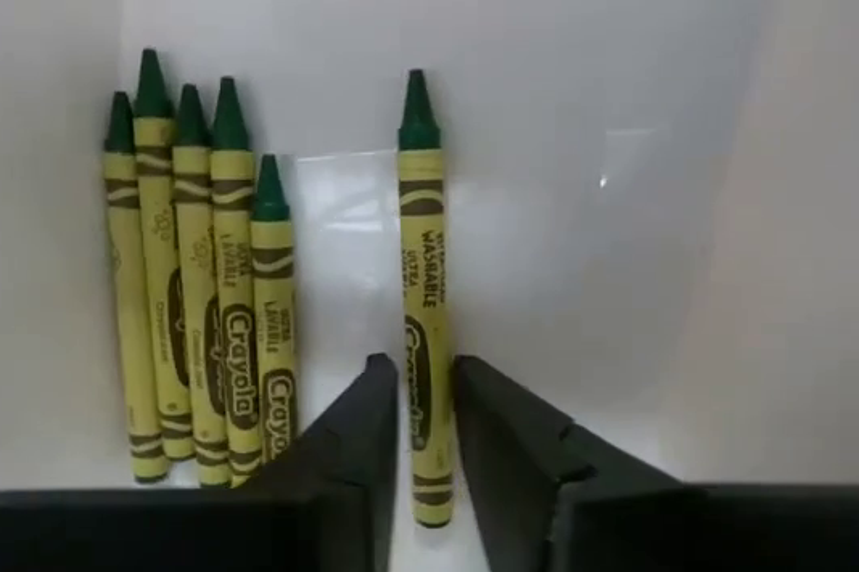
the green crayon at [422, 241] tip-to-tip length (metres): 0.10
